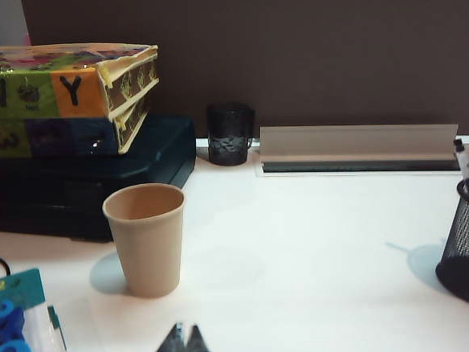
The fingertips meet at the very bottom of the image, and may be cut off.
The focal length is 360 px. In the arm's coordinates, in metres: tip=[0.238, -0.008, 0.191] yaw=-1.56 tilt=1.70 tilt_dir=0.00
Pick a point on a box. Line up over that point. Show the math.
Box: at (53, 100)
Where the gripper would land: below the picture
Gap right in the picture ≈ -0.177 m
Gap up in the picture ≈ 0.337 m
Picture right, in the arm's axes = (cos(yaw), sin(yaw)) = (cos(-1.56), sin(-1.56)) = (0.011, -1.000)
Picture up, in the arm's axes = (-sin(yaw), cos(yaw)) = (1.000, 0.011)
Move = gap right · picture right + gap up · picture up = -0.177 · (0.011, -1.000) + 0.337 · (1.000, 0.011) = (0.335, 0.181) m
Goal = tip + move = (0.238, -0.008) + (0.335, 0.181) = (0.573, 0.173) m
Length of the move = √(0.335² + 0.181²) = 0.381 m
Lined up to begin with (within 0.02 m)? 0.381 ≥ 0.02, so no
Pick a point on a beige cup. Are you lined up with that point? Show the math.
Beige cup: at (146, 239)
Where the gripper would land: below the picture
Gap right in the picture ≈ -0.062 m
Gap up in the picture ≈ 0.207 m
Picture right, in the arm's axes = (cos(yaw), sin(yaw)) = (cos(-1.56), sin(-1.56)) = (0.011, -1.000)
Picture up, in the arm's axes = (-sin(yaw), cos(yaw)) = (1.000, 0.011)
Move = gap right · picture right + gap up · picture up = -0.062 · (0.011, -1.000) + 0.207 · (1.000, 0.011) = (0.206, 0.064) m
Goal = tip + move = (0.238, -0.008) + (0.206, 0.064) = (0.444, 0.056) m
Length of the move = √(0.206² + 0.064²) = 0.216 m
Lined up (within 0.02 m)? 0.216 ≥ 0.02, so no
